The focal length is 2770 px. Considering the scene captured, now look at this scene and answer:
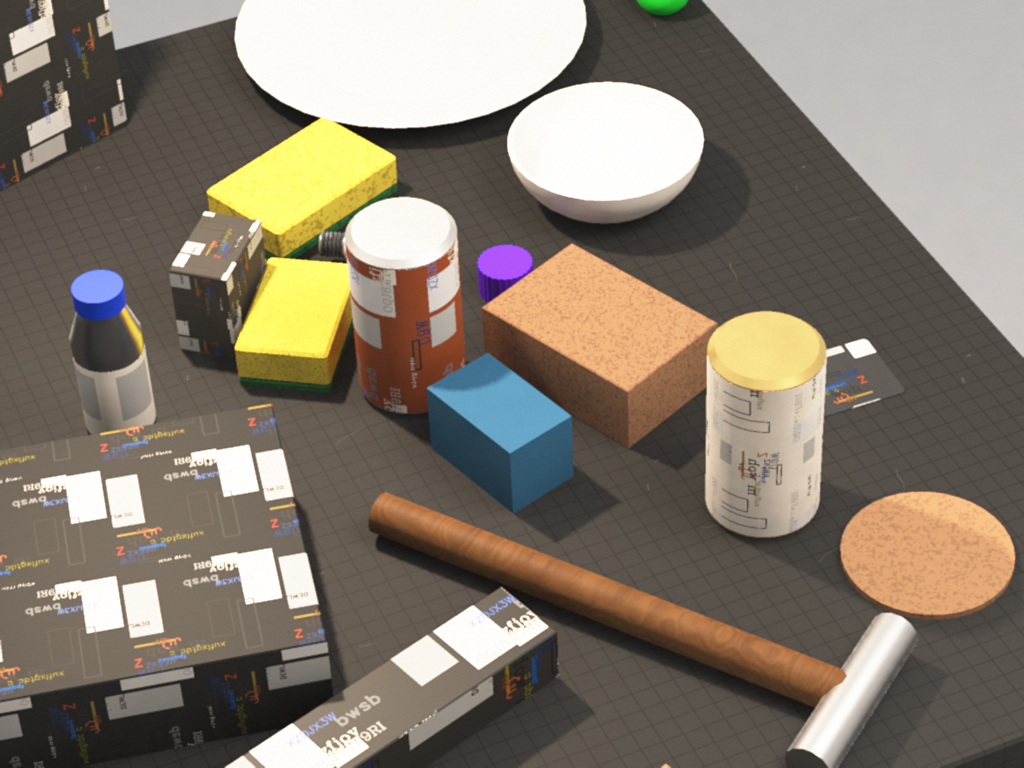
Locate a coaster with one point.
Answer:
[927,555]

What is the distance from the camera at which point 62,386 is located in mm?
1716

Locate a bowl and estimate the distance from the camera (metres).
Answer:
(605, 151), 1.864 metres

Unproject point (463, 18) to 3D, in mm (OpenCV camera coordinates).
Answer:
(-35, -263, 1992)

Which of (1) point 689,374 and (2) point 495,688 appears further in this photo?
(1) point 689,374

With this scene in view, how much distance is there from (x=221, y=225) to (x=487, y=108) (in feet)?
0.804

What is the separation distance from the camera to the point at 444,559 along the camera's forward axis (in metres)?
1.578

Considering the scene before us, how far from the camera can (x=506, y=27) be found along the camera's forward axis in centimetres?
198.2

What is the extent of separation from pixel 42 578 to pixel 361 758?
21.0 cm

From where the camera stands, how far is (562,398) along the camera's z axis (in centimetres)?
167.6

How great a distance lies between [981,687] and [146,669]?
0.450 meters

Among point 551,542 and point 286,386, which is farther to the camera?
point 286,386

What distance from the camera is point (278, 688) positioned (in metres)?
1.478

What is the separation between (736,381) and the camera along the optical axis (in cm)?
151.8

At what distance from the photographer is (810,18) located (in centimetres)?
361.7

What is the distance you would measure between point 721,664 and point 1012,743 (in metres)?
0.160

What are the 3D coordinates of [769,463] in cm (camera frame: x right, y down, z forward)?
(14.4, 4.4, 154.9)

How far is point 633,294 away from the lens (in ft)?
5.540

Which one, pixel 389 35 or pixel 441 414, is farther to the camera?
pixel 389 35
